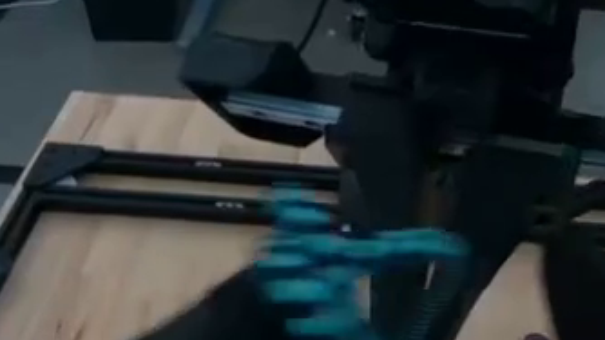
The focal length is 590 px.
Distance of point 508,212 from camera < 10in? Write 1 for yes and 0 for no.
1
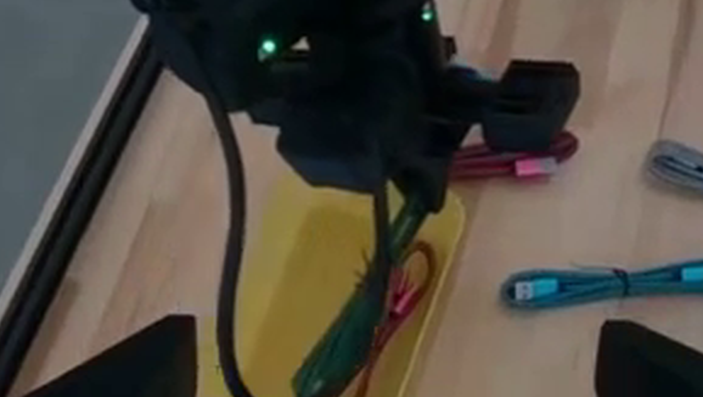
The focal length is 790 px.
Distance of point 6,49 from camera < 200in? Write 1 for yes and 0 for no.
1
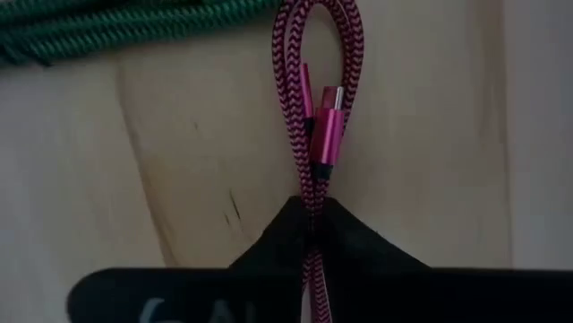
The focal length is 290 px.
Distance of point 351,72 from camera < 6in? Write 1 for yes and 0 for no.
1
